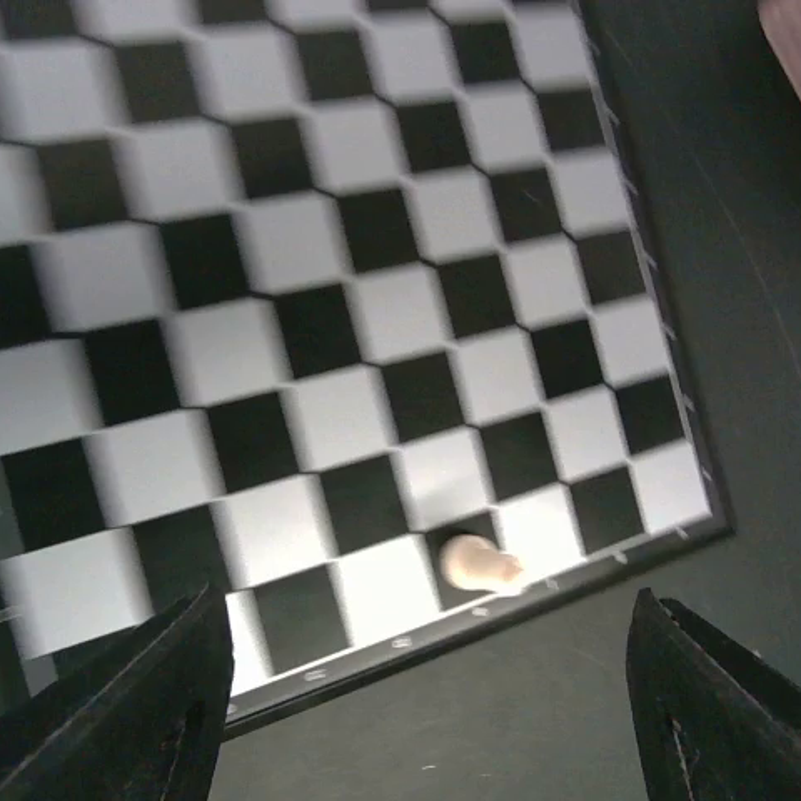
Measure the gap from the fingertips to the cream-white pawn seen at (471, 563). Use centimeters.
Distance is 13.4 centimeters.
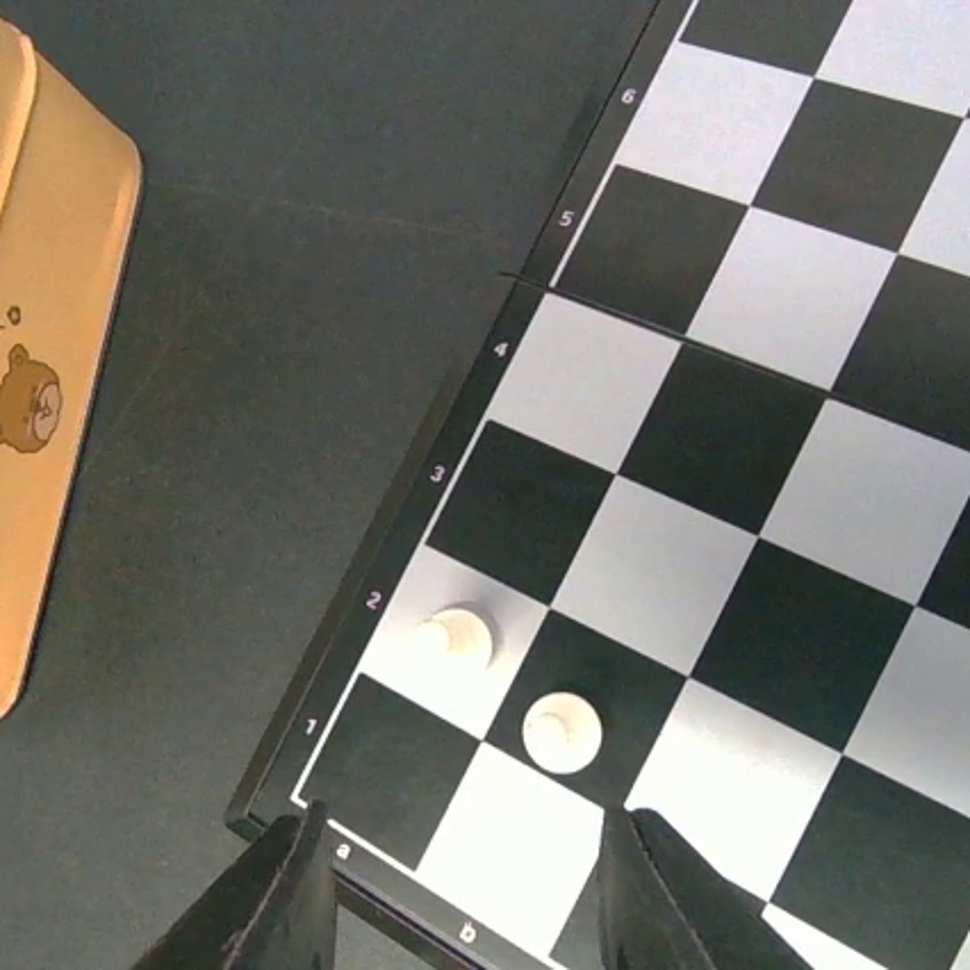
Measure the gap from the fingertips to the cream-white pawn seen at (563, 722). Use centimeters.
Distance is 8.4 centimeters.
